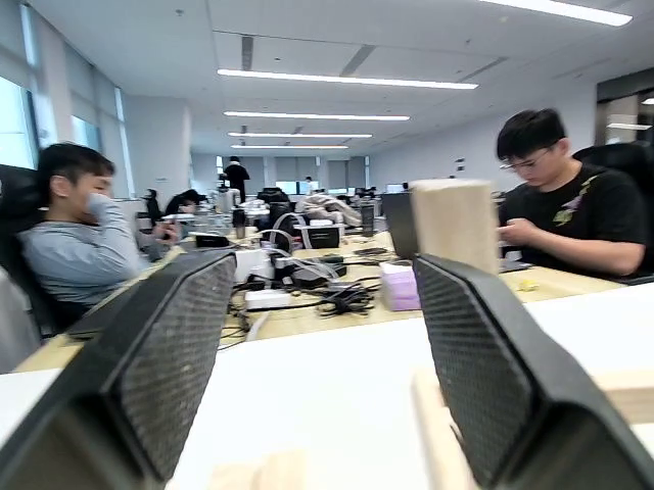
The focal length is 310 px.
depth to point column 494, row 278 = 6.9 cm.
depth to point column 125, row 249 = 96.4 cm.
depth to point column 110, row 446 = 5.3 cm.
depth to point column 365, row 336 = 53.6 cm.
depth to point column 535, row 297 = 72.5 cm.
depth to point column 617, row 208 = 93.5 cm.
